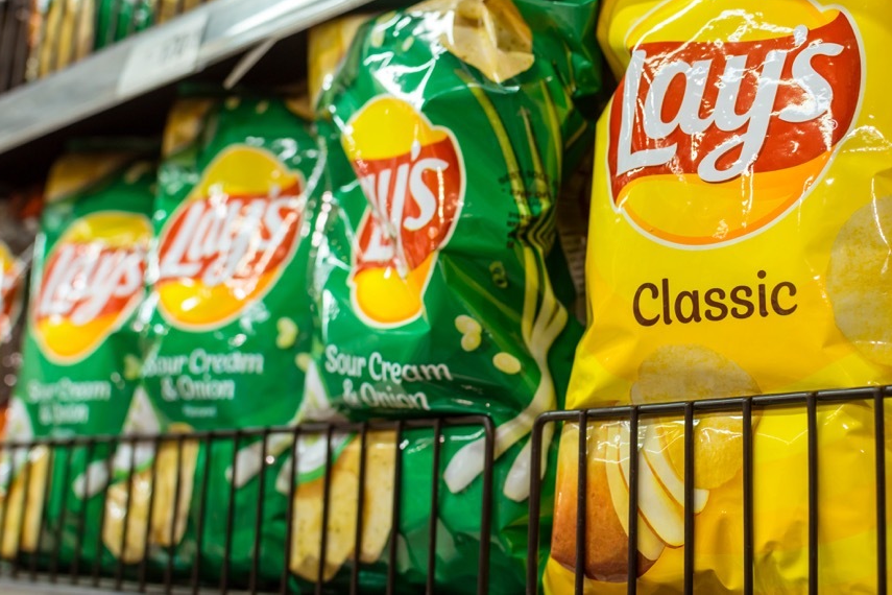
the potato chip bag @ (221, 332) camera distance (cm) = 92
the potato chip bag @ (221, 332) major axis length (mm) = 260
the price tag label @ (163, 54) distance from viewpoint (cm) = 94
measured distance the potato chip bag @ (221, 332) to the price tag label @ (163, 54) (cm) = 16
